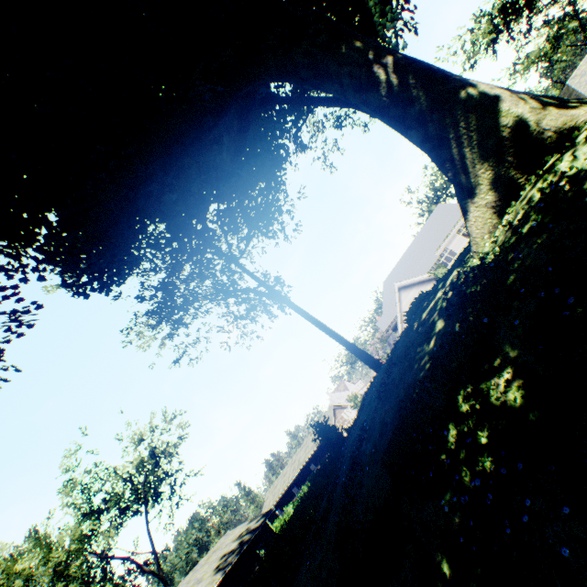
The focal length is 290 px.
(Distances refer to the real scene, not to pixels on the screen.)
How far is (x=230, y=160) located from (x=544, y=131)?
1278cm

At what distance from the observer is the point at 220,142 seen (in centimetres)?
1844

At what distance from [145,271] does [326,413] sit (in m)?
40.9

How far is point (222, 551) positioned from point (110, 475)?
1597 cm

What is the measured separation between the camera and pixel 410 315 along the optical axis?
16.7 meters

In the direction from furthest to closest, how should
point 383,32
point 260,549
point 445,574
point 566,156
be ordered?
point 260,549 > point 383,32 > point 566,156 > point 445,574

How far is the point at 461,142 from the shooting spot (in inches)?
294

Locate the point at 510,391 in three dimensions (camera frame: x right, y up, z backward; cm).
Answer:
(332, -150, -449)

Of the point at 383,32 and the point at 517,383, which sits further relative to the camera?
the point at 383,32

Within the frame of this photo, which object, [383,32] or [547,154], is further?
[383,32]

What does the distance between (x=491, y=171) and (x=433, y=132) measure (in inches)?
71.4

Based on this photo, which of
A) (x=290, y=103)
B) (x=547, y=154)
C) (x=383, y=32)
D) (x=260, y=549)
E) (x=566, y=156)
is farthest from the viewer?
(x=260, y=549)

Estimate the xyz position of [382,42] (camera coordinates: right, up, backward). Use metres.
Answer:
(4.68, 13.13, -15.36)

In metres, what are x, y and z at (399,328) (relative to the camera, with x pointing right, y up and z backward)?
(12.29, -4.10, -34.06)

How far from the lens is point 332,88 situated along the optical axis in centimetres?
935

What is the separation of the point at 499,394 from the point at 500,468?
1.11m

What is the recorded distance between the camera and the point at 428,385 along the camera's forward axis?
7.02m

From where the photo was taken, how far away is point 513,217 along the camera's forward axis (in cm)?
653

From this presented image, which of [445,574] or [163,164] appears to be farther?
[163,164]

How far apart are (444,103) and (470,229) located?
10.7 ft

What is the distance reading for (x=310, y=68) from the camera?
940cm

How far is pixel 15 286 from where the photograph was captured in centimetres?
866

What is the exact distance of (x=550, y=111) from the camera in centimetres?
653
